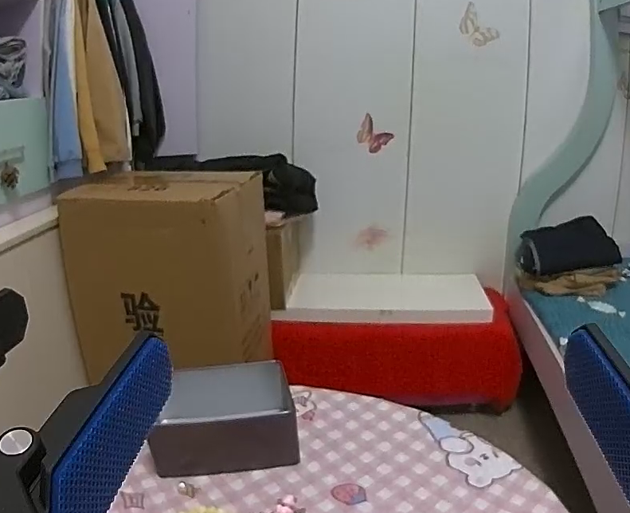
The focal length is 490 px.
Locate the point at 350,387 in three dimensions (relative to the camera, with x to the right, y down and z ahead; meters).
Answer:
(0.105, 0.416, 1.529)

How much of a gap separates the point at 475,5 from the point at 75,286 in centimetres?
148.4

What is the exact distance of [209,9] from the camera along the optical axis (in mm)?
1545

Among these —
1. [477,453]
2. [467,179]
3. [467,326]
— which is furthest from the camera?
[467,179]

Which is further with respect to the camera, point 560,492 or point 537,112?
point 537,112

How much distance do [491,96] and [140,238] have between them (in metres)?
1.199

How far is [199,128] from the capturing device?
5.532ft

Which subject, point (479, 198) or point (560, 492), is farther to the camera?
point (479, 198)

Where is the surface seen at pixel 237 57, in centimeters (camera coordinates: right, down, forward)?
(-27.8, -67.6, 159.3)

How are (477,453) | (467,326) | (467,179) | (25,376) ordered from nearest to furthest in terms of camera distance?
1. (477,453)
2. (25,376)
3. (467,326)
4. (467,179)

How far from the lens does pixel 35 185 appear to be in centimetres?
112.3

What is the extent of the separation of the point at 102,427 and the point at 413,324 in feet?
4.714

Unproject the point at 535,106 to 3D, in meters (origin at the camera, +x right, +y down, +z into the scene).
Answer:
(0.752, -0.504, 1.509)

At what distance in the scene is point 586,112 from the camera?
4.795ft

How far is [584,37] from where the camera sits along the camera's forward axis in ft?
4.583

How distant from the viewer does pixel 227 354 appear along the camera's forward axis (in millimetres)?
1125

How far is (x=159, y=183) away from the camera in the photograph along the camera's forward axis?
46.00 inches

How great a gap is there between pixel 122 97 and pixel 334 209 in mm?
816

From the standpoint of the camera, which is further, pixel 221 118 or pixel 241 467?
pixel 221 118

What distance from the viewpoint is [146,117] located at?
1484mm

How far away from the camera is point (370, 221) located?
68.02 inches

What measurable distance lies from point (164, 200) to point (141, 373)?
0.954 meters

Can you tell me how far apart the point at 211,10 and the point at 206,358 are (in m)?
1.168
